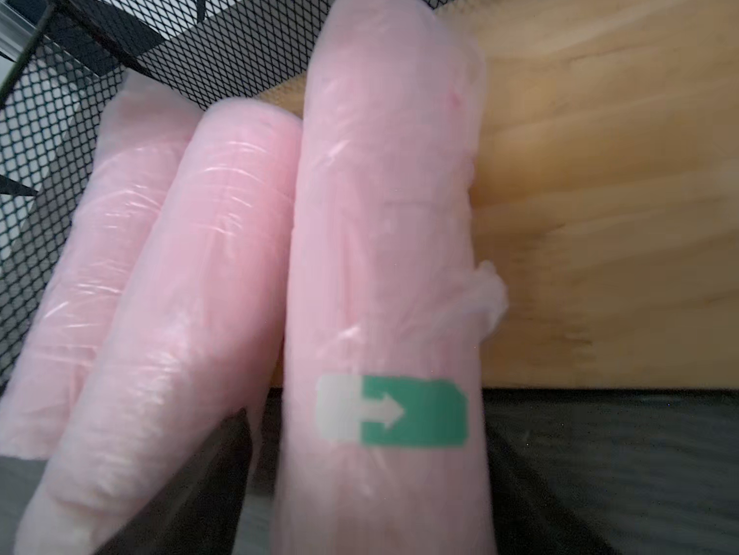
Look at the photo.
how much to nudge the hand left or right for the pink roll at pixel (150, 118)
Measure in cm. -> 8.5 to the left
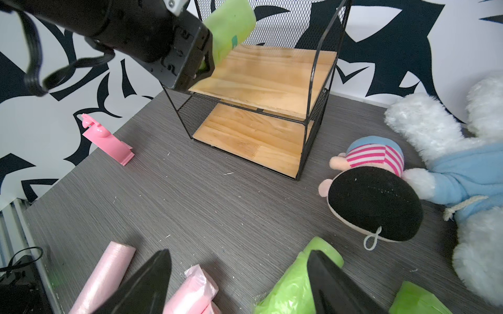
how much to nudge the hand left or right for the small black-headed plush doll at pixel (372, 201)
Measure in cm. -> 17.2 to the right
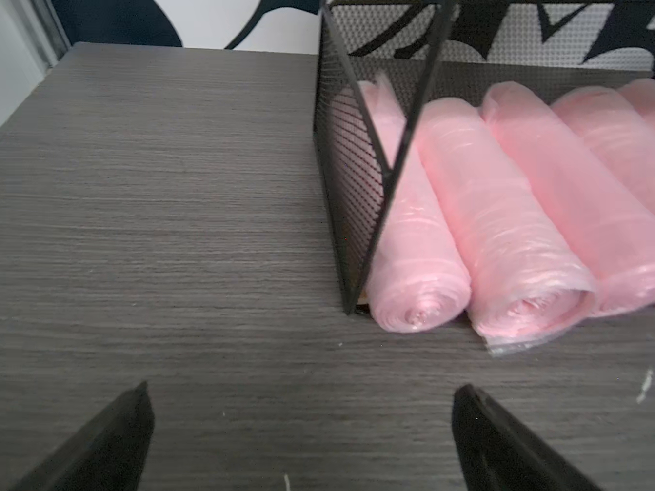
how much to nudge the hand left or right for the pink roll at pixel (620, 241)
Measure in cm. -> 14.9 to the right
